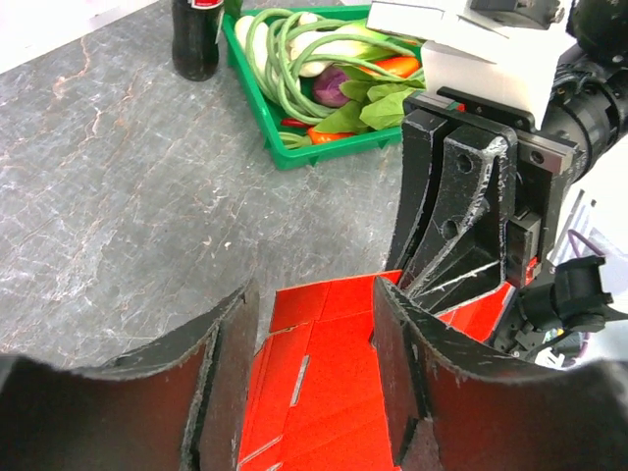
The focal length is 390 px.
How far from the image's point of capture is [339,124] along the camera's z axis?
54.3 cm

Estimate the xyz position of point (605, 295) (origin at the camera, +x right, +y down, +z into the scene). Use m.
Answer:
(0.337, 0.070, 0.449)

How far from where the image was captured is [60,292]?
40.8cm

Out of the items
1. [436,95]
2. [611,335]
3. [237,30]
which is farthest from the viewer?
[611,335]

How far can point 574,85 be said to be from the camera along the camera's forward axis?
183mm

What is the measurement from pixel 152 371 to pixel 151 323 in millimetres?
402

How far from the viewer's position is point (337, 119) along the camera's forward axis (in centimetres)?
54.2

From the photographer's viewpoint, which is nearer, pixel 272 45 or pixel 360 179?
pixel 272 45

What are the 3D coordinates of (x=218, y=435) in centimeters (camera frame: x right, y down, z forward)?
(-2.4, 4.6, 8.8)

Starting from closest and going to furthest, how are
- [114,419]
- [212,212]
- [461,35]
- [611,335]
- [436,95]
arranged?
[114,419] < [461,35] < [436,95] < [212,212] < [611,335]

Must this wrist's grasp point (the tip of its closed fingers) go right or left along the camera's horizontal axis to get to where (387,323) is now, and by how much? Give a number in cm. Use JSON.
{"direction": "right", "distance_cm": 2.2}

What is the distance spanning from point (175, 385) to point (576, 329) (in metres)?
0.566

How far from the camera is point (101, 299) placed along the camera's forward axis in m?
0.418

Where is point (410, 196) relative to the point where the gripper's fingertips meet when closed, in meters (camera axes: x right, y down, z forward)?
(0.047, -0.039, 0.040)

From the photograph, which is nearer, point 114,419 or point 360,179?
point 114,419

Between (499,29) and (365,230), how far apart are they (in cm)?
42.9

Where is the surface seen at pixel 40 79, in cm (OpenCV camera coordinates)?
(-35.4, -19.9, 48.3)

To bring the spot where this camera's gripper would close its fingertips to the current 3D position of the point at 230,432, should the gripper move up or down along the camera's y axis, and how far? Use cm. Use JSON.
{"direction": "down", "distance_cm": 3.1}

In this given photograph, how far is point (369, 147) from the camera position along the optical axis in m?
0.593

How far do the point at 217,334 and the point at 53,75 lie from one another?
56.1 cm

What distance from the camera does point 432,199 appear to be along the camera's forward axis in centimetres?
18.5

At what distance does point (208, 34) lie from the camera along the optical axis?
490 millimetres

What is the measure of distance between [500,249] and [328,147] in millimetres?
349

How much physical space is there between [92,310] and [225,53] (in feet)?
1.323

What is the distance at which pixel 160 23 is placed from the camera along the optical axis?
57.0 centimetres

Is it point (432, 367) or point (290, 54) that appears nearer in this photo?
point (432, 367)

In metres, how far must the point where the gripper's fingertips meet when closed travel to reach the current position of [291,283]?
0.347
